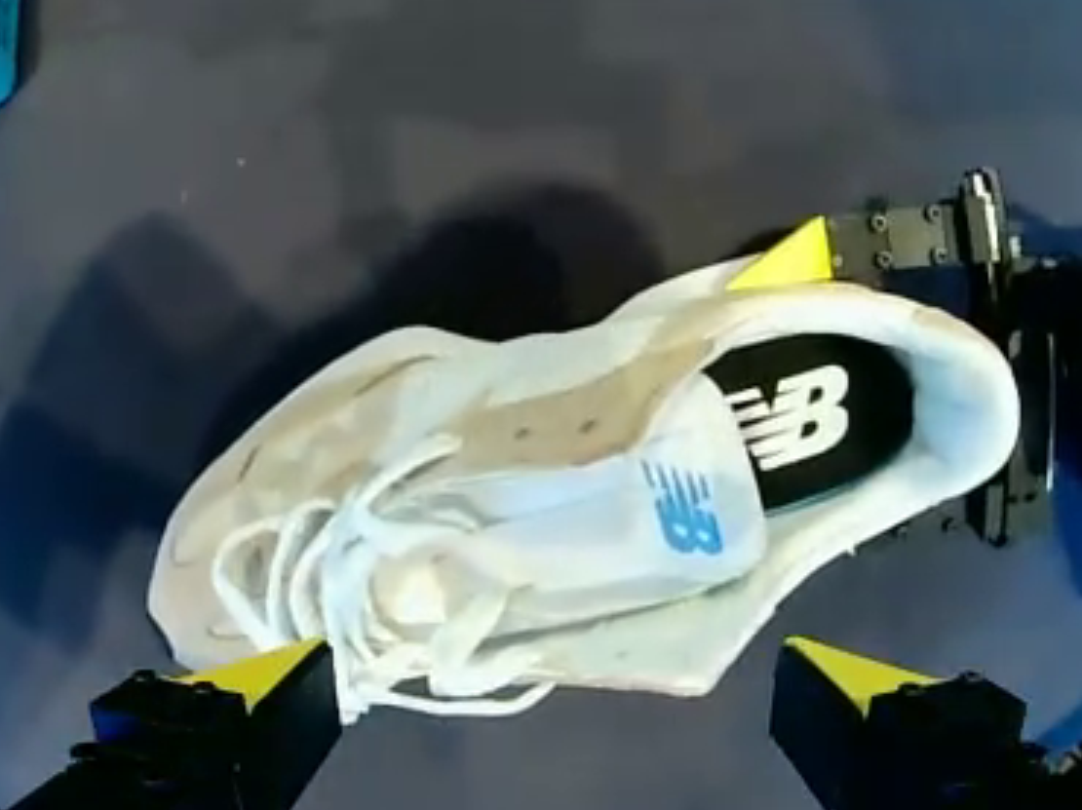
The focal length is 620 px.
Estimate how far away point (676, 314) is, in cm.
15.9
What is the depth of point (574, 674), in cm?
14.0
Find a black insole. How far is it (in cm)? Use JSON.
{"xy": [817, 399], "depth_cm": 19.7}
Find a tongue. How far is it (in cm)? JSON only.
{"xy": [656, 524], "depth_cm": 14.1}
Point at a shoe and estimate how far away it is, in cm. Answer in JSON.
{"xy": [589, 504], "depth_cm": 14.1}
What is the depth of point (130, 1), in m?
0.18
